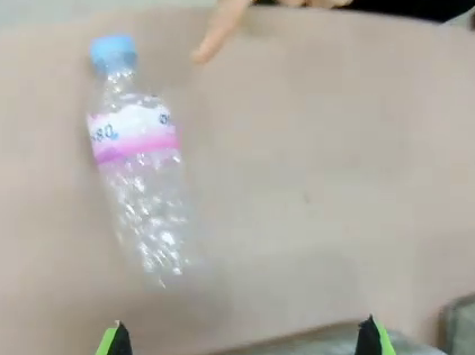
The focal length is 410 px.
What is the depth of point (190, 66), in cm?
30.7
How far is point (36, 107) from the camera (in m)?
0.283
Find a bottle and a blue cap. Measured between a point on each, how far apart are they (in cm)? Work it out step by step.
Bottle: at (132, 132), depth ≈ 24.7 cm
Blue cap: at (111, 52), depth ≈ 25.9 cm
Difference across the image ≈ 6.5 cm
Depth difference = 25.9 − 24.7 = 1.2 cm
Total distance = √(difference across the image² + depth difference²) = √(6.5² + 1.2²) = 6.6 cm
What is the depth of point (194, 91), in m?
0.307
